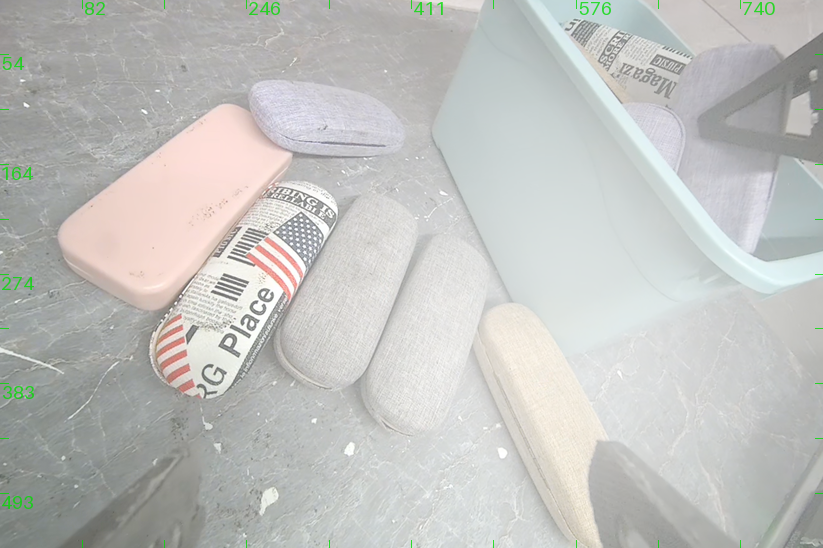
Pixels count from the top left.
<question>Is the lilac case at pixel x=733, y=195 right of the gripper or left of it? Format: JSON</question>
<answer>{"result": "right"}</answer>
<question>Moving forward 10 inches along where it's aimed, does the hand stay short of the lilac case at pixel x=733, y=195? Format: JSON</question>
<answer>{"result": false}</answer>
